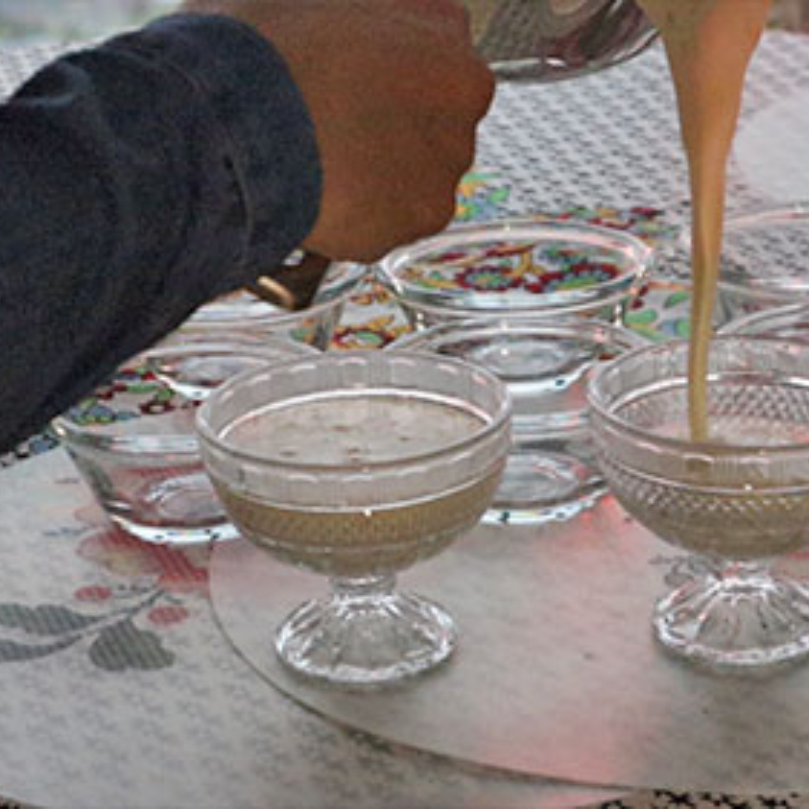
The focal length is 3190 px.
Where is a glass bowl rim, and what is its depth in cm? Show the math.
Position in the image: (456, 447)
Edges: (194, 421), (511, 404)
Apparent span = sqrt((511 - 194)^2 + (421 - 404)^2) = 317 px
Actual span: about 9.5 cm
Depth = focal length * actual span / apparent span = 3190 * 9.5 / 317 = 95.6 cm
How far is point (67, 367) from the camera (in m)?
0.88
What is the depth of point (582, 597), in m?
0.99
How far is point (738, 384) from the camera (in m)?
1.01
